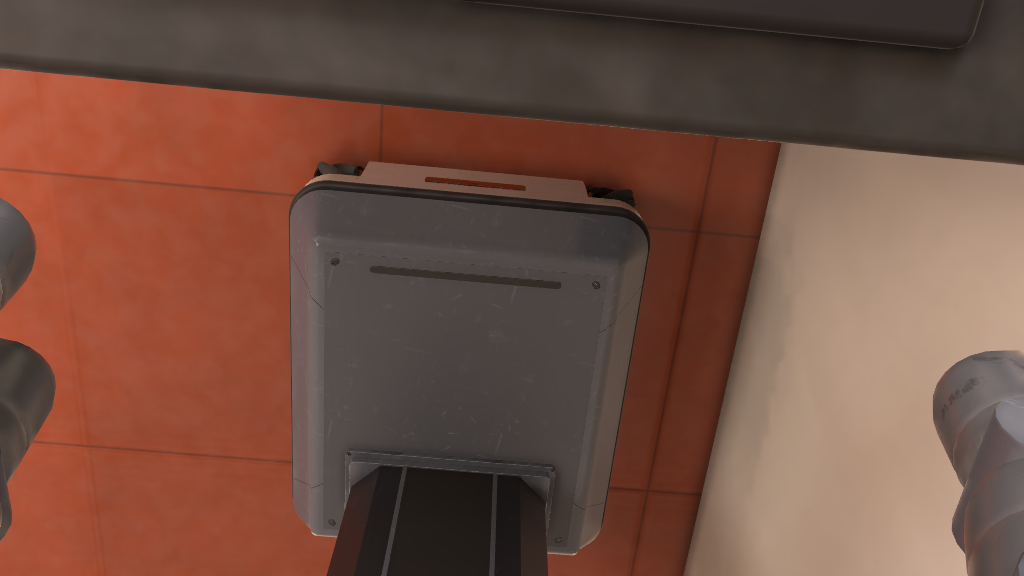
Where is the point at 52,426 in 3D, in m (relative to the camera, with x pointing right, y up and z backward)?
(-0.802, -0.242, -1.493)

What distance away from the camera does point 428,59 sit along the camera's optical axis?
1.224 ft

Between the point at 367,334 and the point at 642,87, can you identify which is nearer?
the point at 642,87

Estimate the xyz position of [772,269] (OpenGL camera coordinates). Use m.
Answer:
(0.388, 0.028, -1.274)

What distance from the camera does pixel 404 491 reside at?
1139 mm

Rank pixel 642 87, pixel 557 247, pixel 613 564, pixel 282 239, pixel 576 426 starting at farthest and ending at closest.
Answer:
1. pixel 613 564
2. pixel 282 239
3. pixel 576 426
4. pixel 557 247
5. pixel 642 87

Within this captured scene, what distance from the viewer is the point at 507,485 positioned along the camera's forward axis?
117.2 centimetres

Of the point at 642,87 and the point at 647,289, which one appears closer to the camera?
the point at 642,87

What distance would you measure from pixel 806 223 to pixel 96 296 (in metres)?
1.10

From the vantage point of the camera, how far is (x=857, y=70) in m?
0.37

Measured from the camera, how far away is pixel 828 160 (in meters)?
1.10

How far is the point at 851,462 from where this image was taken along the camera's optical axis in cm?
95.6

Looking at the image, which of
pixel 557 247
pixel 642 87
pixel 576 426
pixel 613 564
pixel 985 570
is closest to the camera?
pixel 985 570

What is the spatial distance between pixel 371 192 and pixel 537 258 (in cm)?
23.8

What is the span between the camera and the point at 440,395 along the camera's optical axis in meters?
1.16

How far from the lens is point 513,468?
120.2cm

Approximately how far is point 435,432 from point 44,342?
0.72 meters

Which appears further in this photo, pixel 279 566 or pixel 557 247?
pixel 279 566

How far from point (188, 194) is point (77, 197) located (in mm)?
173

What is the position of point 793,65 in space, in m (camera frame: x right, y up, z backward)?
(0.123, 0.097, -0.374)

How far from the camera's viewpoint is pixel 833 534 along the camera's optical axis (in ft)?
3.23

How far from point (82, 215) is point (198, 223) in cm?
18.0

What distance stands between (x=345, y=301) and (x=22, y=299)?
2.131ft
